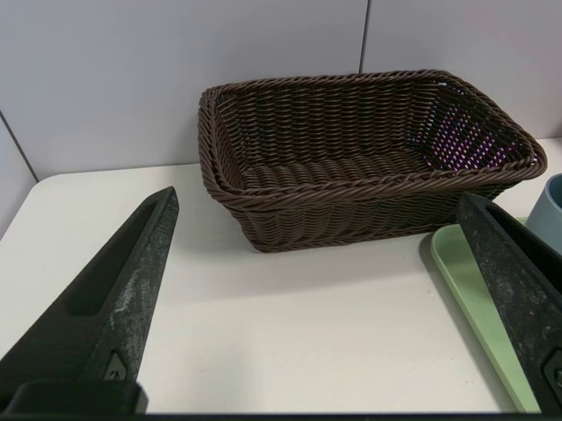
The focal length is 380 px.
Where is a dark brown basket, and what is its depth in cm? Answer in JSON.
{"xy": [343, 156], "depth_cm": 47.3}
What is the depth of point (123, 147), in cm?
45.6
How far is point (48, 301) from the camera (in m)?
0.330
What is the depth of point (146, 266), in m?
0.092
